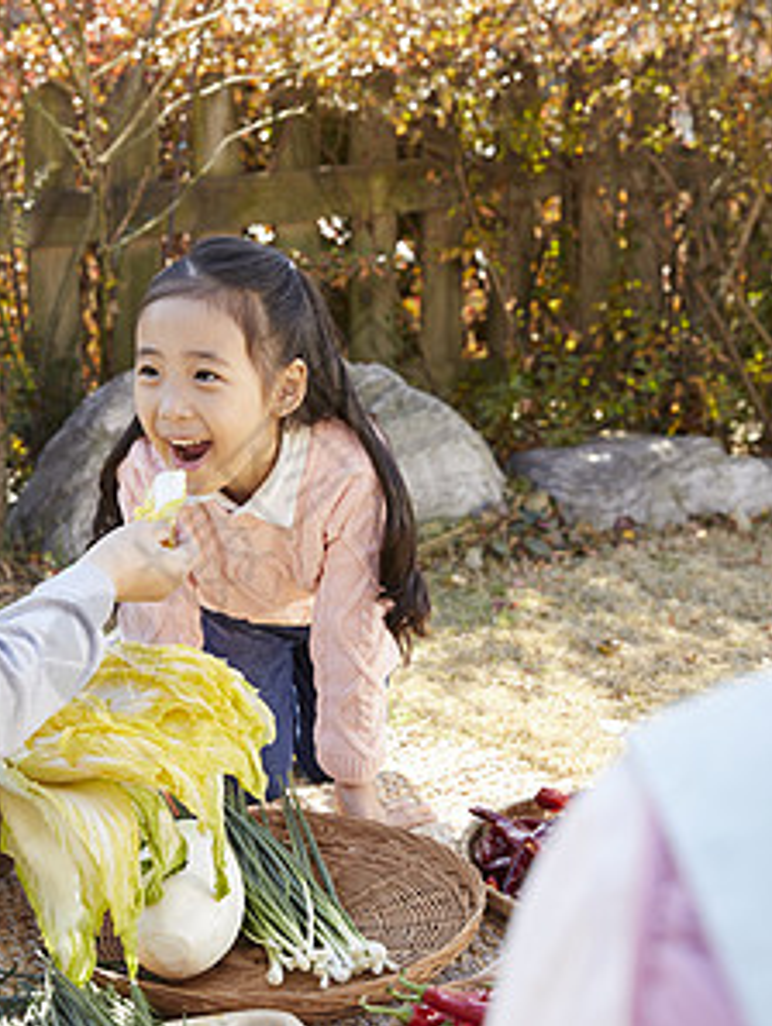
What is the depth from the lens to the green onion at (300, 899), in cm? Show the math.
Edge pixels: (226, 787), (345, 983)
Real span across the line of sight ≈ 36.8 cm
Span in pixels = √((345 − 226)² + (983 − 787)²) = 229 px
Focal length ≈ 1670 px
Distance = focal length × real span ÷ span in pixels = 1670 × 36.8 ÷ 229 = 268.4 cm
